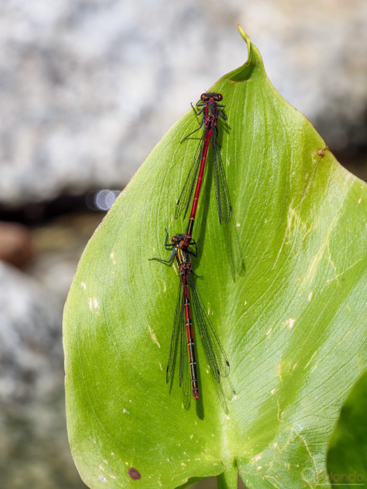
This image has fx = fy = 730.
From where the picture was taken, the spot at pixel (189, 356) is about 155 mm away.
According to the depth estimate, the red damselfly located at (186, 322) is 154 mm from the camera.
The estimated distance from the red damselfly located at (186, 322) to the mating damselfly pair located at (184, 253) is 15 mm.
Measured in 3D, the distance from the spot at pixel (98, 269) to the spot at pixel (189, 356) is 27 mm.
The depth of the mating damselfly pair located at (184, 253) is 150 mm.
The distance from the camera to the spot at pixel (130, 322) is 151 mm.
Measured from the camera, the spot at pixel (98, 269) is 151 mm away.
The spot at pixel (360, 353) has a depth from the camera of 148 mm.
